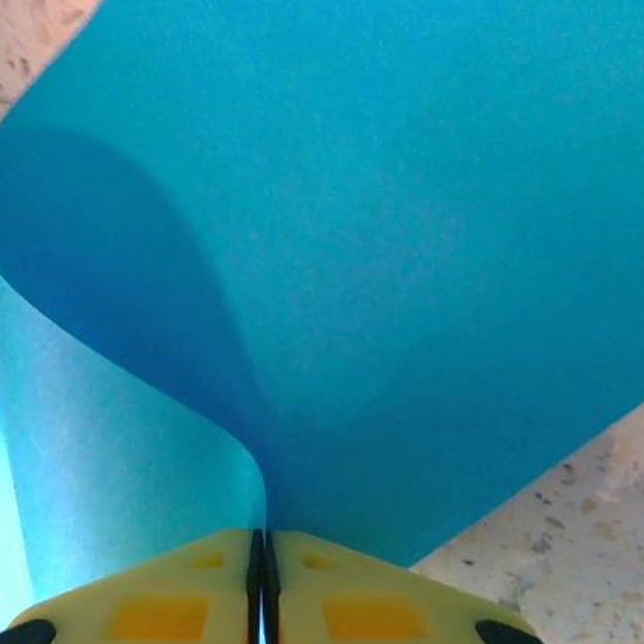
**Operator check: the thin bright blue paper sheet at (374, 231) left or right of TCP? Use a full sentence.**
Relative to the gripper, the thin bright blue paper sheet at (374, 231) is on the right.

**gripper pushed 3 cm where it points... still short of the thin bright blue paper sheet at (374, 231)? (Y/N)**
N

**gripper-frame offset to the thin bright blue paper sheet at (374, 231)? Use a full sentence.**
The fingertips will meet the thin bright blue paper sheet at (374, 231) after a gripper-frame move of 1.6 cm to the right, 4.8 cm up and 1.5 cm forward.

